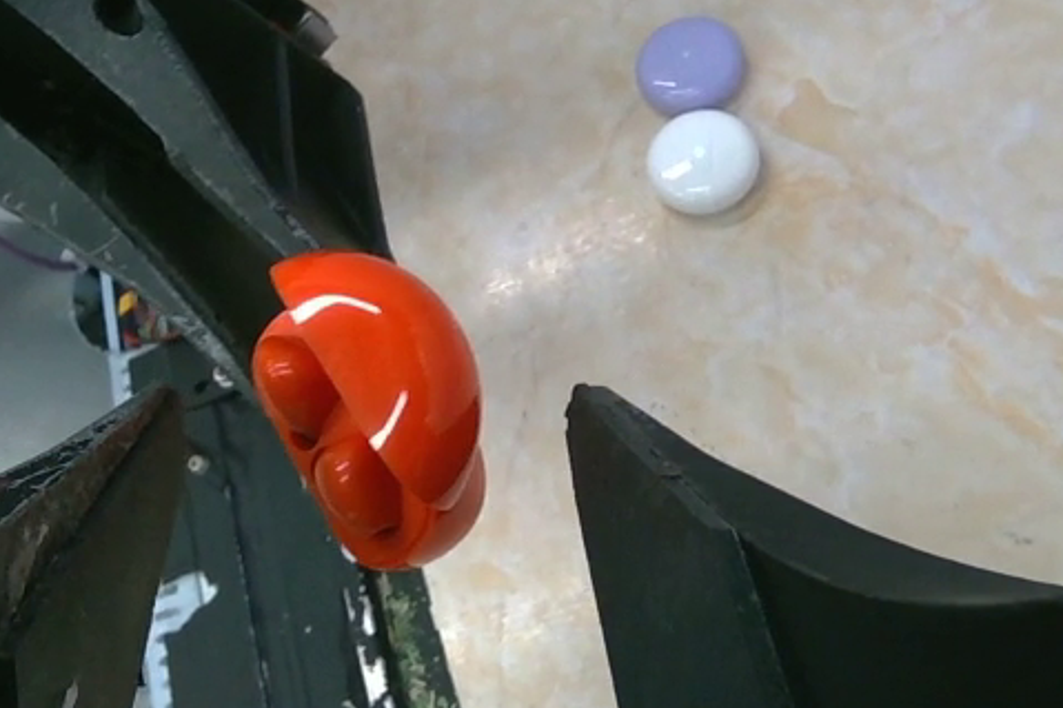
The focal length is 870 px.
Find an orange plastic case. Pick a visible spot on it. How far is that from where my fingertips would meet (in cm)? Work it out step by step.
Where the fingertips would meet: pixel (381, 400), depth ~ 14.9 cm
Orange plastic case: pixel (367, 369), depth ~ 12.2 cm
Ahead = object depth - fingertip depth = 12.2 - 14.9 = -2.7 cm
Right of the fingertips ~ -0.1 cm
Down from the fingertips ~ -0.8 cm
Total distance = sqrt(ahead**2 + right**2 + down**2) = sqrt((-2.7)**2 + (-0.1)**2 + (-0.8)**2) = 2.8 cm
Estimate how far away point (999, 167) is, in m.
0.356
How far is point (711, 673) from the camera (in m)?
0.085
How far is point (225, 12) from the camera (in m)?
0.177
